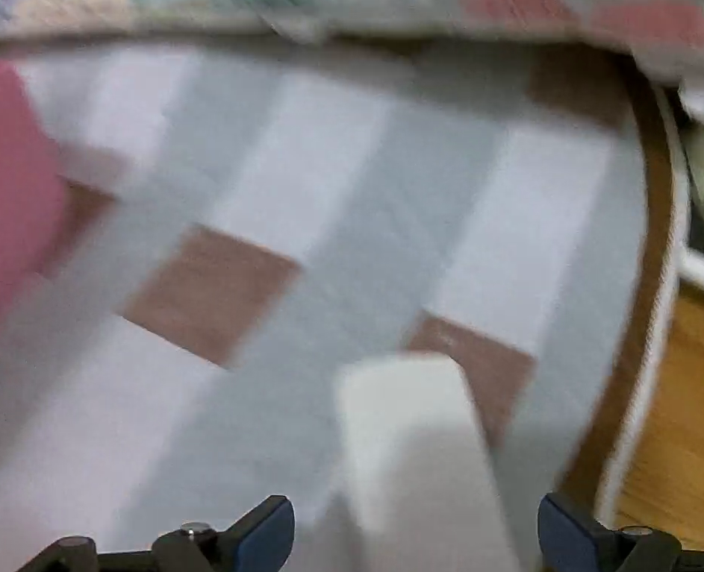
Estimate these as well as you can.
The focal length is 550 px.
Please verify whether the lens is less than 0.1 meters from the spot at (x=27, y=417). No.
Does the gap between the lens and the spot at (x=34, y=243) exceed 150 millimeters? Yes.
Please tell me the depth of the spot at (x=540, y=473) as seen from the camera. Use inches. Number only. 7.7
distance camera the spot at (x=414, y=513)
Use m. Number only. 0.175
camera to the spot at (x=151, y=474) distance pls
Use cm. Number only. 20.1
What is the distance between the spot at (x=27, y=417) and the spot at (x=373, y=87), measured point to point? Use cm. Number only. 24.6
